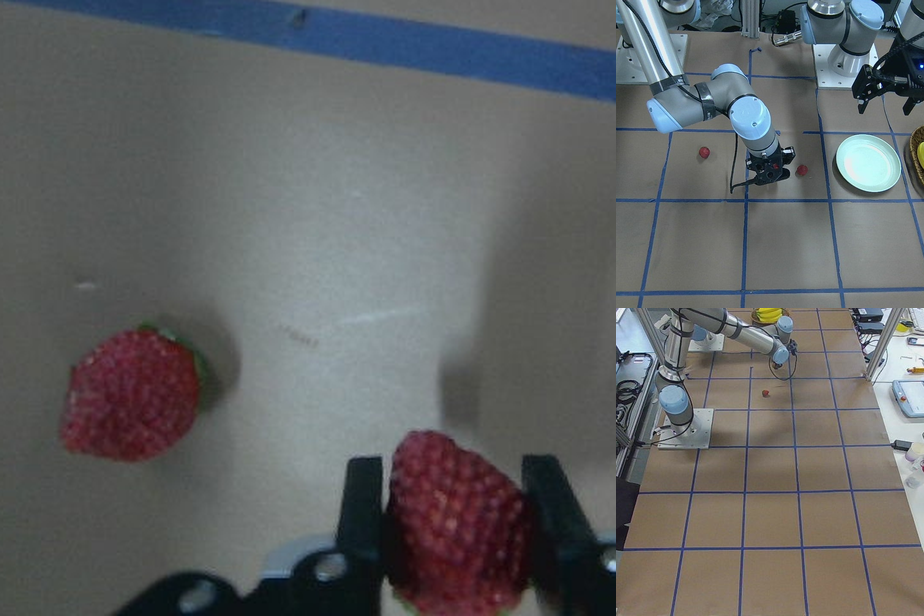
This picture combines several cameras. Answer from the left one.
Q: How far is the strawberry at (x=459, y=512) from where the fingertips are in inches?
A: roughly 1.2 inches
